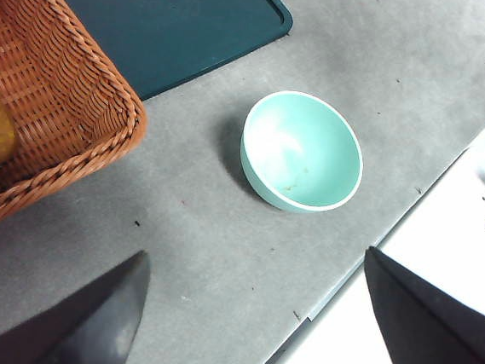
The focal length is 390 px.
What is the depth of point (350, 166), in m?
0.371
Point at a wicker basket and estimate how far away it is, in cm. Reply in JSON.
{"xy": [57, 106], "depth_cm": 32.8}
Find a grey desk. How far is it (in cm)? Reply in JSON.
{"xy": [193, 244], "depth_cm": 33.2}
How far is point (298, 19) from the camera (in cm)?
50.3
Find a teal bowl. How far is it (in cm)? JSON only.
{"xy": [303, 152], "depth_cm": 41.1}
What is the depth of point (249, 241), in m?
0.352
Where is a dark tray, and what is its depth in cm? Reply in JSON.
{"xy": [168, 21], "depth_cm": 41.6}
